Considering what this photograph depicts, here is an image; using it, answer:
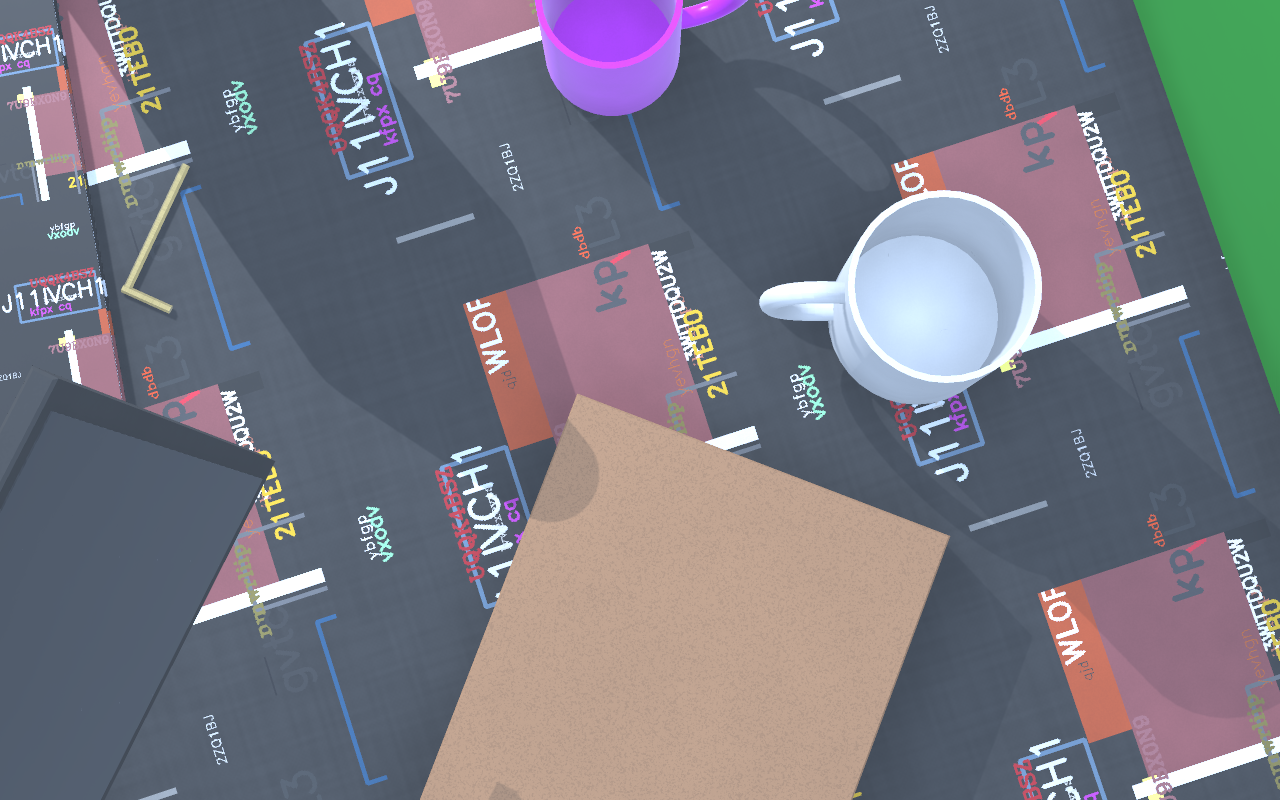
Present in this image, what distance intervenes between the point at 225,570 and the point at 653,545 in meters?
0.212

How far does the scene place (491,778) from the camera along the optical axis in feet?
3.512

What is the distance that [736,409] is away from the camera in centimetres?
112.2

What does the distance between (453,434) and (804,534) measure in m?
0.180

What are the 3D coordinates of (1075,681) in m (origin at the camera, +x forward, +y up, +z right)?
(1.110, -0.137, 0.212)

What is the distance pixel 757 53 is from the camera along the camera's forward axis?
1138mm

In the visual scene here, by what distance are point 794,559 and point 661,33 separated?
270 millimetres

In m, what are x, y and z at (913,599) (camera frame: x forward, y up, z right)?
(1.077, -0.094, 0.129)

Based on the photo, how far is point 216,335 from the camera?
112.6cm

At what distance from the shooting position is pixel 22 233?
44.13 inches

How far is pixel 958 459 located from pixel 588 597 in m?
0.196

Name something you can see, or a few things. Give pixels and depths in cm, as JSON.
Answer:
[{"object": "hex key", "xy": [149, 244], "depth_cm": 112.6}]

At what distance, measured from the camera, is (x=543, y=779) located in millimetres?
1070

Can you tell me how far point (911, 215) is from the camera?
106.0cm

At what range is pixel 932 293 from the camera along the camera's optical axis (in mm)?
1123
